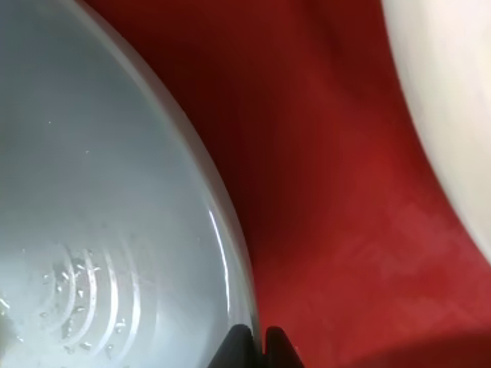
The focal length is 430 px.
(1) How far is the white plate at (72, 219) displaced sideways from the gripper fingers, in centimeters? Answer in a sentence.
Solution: Laterally, the white plate at (72, 219) lies away from the gripper tips by 5.0 cm left.
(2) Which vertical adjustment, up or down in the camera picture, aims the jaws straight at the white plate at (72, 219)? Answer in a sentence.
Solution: In the camera picture, the vertical way to aim at the white plate at (72, 219) is up.
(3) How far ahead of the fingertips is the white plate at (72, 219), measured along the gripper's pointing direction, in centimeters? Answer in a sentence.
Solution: The gripper's remaining advance to be level with the white plate at (72, 219) is 3.0 cm.
